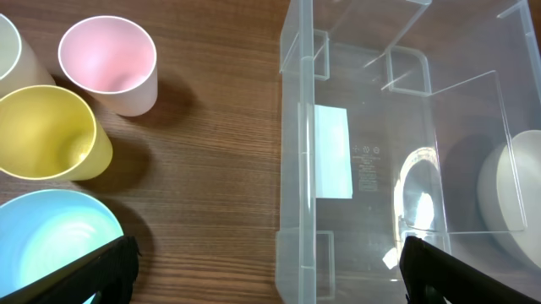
You're looking through the wrist camera. How would you move to aim straight at the pink cup at pixel [106, 49] in mm? Leave out the unit. Positive means right and up.
Answer: (-163, 46)
How far in front of the tool tip does the yellow cup at pixel [55, 143] sit along the tool axis, ignoring sideways offset in mm? Leave out the unit.
Answer: 177
Identify the one nearer the gripper fingertips: the pale blue bowl at pixel [59, 224] or the container at pixel [410, 72].
Answer: pale blue bowl
depth from camera for the pink cup at pixel [106, 49]
(Unit: mm) Leave out the unit.
Answer: 269
From the wrist camera, does the yellow cup at pixel [55, 143] show up left or right of the gripper?
Answer: left
